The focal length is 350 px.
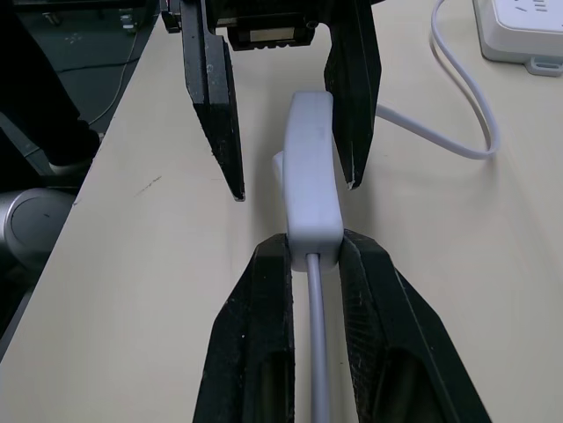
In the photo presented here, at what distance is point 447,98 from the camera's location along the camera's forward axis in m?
0.242

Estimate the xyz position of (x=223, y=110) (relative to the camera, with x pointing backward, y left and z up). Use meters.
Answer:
(-0.109, 0.017, 0.031)

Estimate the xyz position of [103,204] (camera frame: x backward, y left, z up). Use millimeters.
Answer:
(-201, 101, 4)

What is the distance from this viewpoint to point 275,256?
3.14 inches

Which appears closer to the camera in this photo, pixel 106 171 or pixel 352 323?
pixel 352 323

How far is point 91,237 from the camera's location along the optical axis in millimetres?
191

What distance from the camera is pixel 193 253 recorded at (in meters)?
0.184

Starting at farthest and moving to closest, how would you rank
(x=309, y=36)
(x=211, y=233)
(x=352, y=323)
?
(x=211, y=233) → (x=309, y=36) → (x=352, y=323)

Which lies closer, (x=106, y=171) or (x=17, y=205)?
(x=106, y=171)

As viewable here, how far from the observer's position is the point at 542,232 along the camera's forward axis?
190 millimetres

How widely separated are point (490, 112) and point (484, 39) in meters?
0.074

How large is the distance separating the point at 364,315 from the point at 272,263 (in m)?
0.022

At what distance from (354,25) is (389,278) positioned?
93 mm

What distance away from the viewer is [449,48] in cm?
27.2

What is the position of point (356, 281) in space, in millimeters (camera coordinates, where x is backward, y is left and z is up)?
(-75, -17, -15)

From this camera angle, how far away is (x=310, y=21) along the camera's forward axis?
13.6cm

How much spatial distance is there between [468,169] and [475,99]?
0.067 m

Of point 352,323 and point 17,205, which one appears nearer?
point 352,323

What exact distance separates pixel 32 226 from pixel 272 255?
0.962ft

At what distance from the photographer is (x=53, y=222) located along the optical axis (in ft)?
0.999

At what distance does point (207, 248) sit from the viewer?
18.5cm

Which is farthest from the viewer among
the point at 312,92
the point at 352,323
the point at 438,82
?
the point at 438,82

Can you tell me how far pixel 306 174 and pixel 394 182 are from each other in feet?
0.406
